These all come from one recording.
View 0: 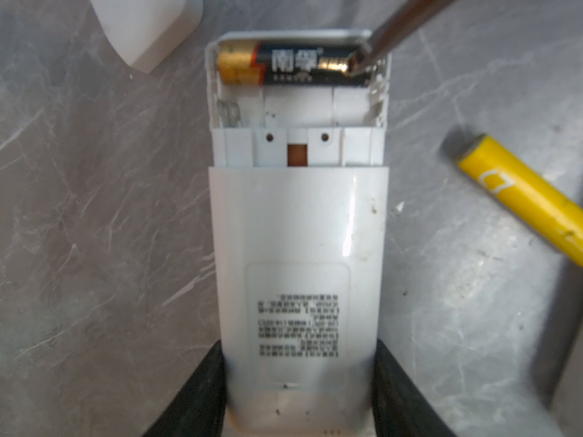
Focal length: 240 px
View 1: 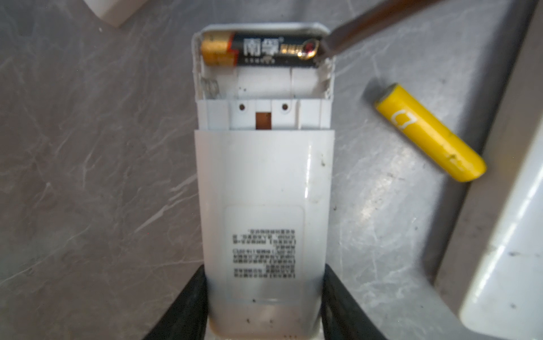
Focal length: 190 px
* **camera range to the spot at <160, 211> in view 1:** 4.4 inches
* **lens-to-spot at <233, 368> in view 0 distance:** 3.2 inches
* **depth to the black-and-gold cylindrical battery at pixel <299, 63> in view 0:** 2.6 inches
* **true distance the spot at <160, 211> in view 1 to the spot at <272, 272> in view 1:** 2.9 inches
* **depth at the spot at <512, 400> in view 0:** 3.2 inches
